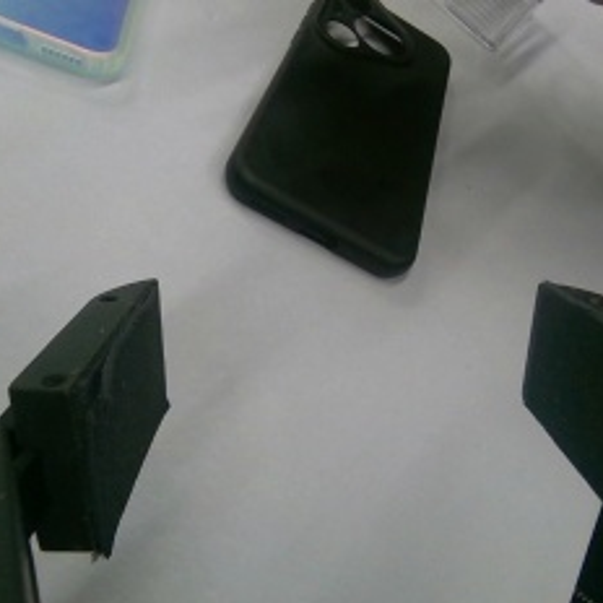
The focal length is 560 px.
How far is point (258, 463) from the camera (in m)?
0.158
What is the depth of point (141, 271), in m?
0.171
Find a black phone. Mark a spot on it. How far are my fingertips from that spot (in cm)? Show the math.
Where the fingertips would meet: at (339, 344), depth ≈ 11.2 cm
Black phone: at (341, 128), depth ≈ 22.8 cm
Ahead = object depth - fingertip depth = 22.8 - 11.2 = 11.6 cm
Right of the fingertips ≈ 1.2 cm
Down from the fingertips ≈ -8.0 cm
Total distance = √(ahead² + right² + down²) = √(11.6² + 1.2² + (-8.0)²) = 14.1 cm
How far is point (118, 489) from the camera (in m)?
0.079
